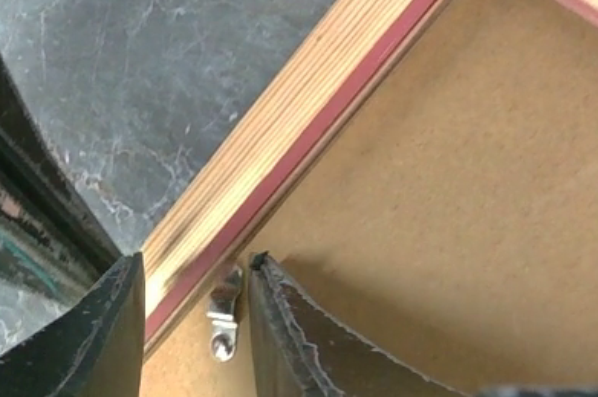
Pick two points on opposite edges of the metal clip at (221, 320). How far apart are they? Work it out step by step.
True size: about 2.0 cm
Endpoints: (219, 361), (225, 275)
Size in pixels = sqrt((225 - 219)^2 + (361 - 275)^2) = 86 px
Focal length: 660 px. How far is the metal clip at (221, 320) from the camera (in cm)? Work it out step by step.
Depth = focal length * true size / size in pixels = 660 * 2.0 / 86 = 15.3 cm
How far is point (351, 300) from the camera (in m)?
0.141
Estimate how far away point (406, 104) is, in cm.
13.8
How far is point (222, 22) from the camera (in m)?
0.188
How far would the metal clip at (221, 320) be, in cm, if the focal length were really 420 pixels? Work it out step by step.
Depth = focal length * true size / size in pixels = 420 * 2.0 / 86 = 9.8 cm
